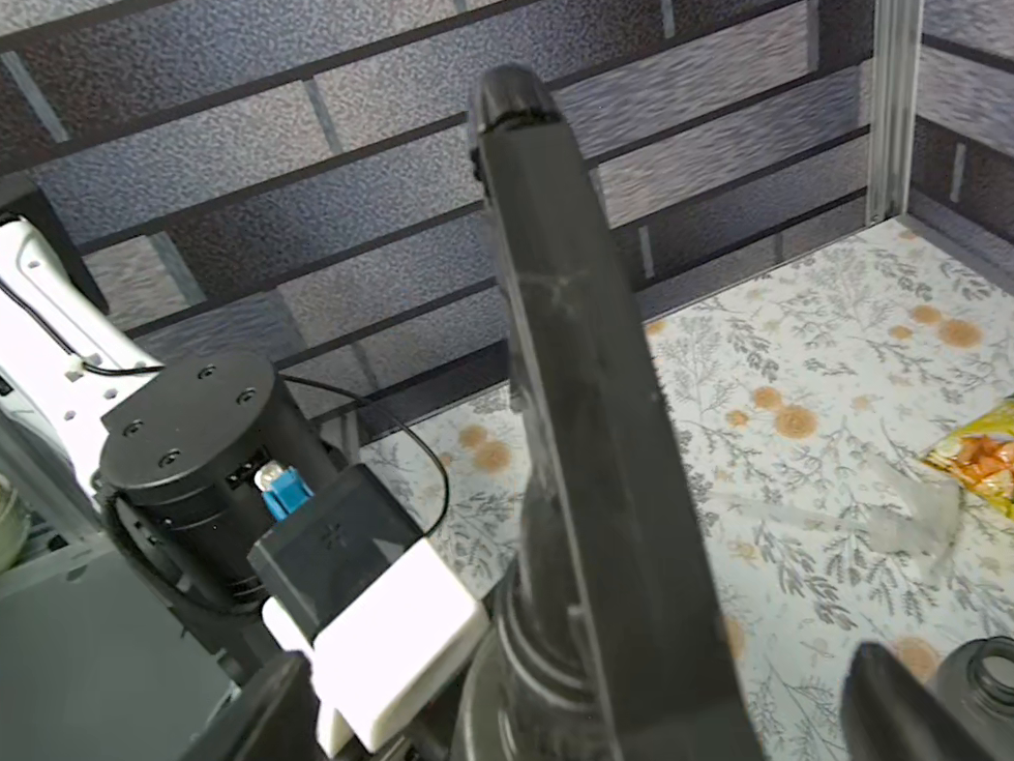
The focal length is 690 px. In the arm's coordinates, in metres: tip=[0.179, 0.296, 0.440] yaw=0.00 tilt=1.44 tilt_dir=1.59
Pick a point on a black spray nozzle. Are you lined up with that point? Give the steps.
Black spray nozzle: at (572, 361)
Spot straight below the gripper: (577, 687)
Error right in the image ≈ 0.007 m
Error up in the image ≈ 0.010 m
Image right, in the arm's axes = (cos(yaw), sin(yaw)) = (cos(0.00), sin(0.00)) = (1.000, 0.000)
Image up, in the arm's axes = (-sin(yaw), cos(yaw)) = (0.000, 1.000)
Move = error right * image right + error up * image up = 0.007 * (1.000, 0.000) + 0.010 * (0.000, 1.000) = (0.007, 0.010) m
Target = tip + move = (0.179, 0.296) + (0.007, 0.010) = (0.186, 0.306) m
Distance to move = sqrt(0.007^2 + 0.010^2) = 0.012 m
Lined up (within 0.02 m)? 0.012 < 0.02, so yes
